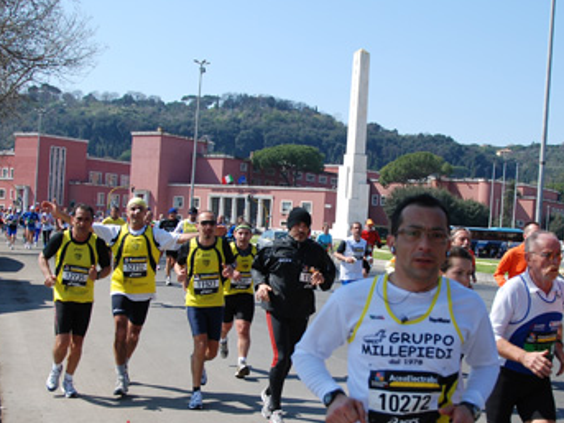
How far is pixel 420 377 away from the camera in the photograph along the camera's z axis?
292cm

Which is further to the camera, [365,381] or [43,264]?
[43,264]

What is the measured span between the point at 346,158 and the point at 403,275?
47362mm

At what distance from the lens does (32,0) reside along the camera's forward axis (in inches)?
447

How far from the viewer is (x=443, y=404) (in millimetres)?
2994

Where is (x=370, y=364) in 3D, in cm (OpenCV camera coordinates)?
(34, 58, 295)

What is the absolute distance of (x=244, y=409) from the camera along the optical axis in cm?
776

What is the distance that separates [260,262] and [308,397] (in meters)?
1.87

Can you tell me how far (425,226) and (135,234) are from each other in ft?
18.8

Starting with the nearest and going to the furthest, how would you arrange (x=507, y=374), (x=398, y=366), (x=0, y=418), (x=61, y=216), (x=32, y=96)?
(x=398, y=366), (x=507, y=374), (x=0, y=418), (x=61, y=216), (x=32, y=96)

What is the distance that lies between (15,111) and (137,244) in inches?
1267

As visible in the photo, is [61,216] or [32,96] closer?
[61,216]

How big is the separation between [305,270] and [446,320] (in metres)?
4.29

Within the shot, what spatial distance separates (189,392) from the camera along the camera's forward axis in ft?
27.5

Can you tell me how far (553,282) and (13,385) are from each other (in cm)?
598

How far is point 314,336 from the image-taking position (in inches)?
122

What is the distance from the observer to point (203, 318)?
7.95m

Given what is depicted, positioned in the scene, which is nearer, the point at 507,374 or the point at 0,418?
the point at 507,374

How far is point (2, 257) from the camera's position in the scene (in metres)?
30.4

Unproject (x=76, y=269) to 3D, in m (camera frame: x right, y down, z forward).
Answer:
(-2.07, 0.59, 8.04)

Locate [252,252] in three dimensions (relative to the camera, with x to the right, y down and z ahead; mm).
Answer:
(-393, 556, 10563)

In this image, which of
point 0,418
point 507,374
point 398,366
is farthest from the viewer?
point 0,418

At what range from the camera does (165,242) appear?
28.6ft
